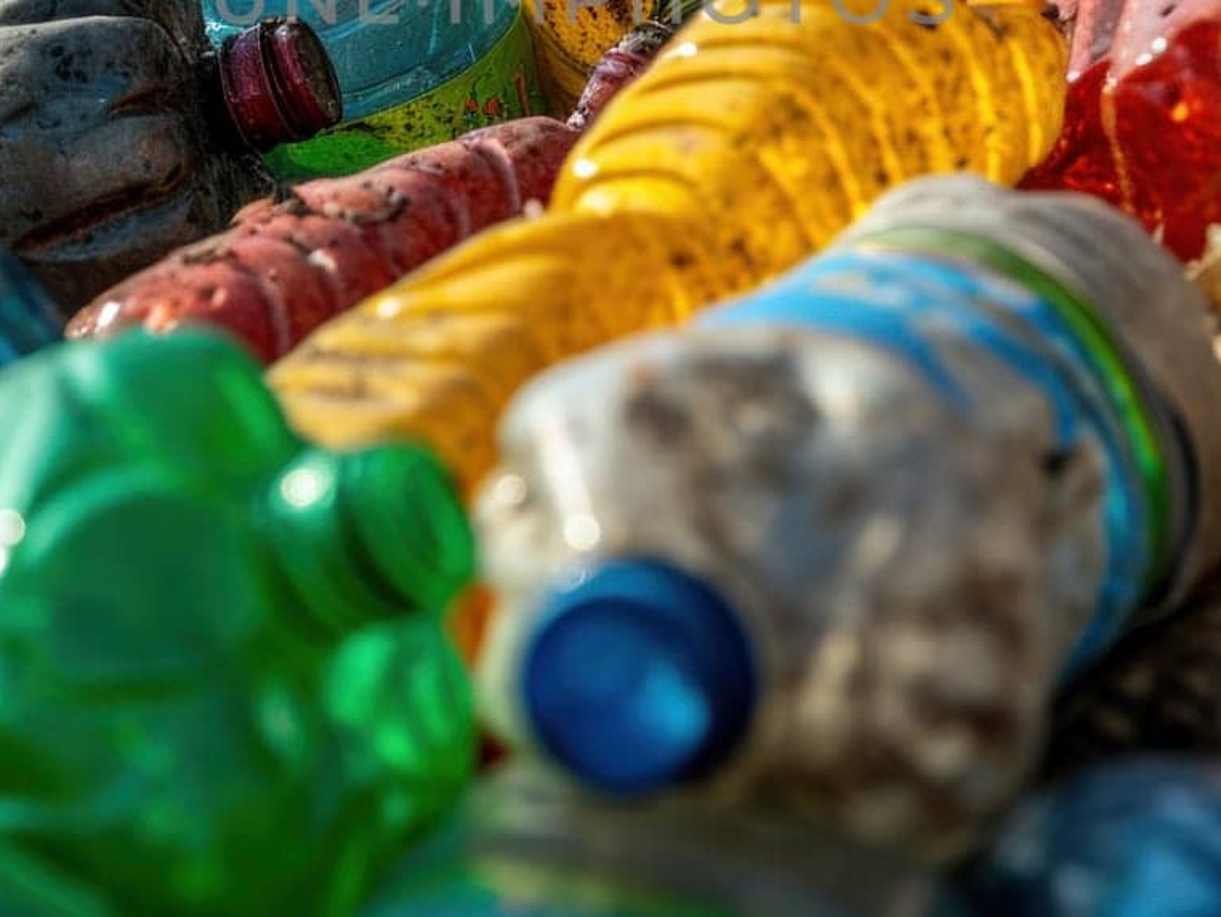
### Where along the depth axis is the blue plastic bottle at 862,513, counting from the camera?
About 0.710 m.

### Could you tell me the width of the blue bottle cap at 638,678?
0.039 m, roughly.

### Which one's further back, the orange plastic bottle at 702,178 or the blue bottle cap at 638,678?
Looks like the orange plastic bottle.

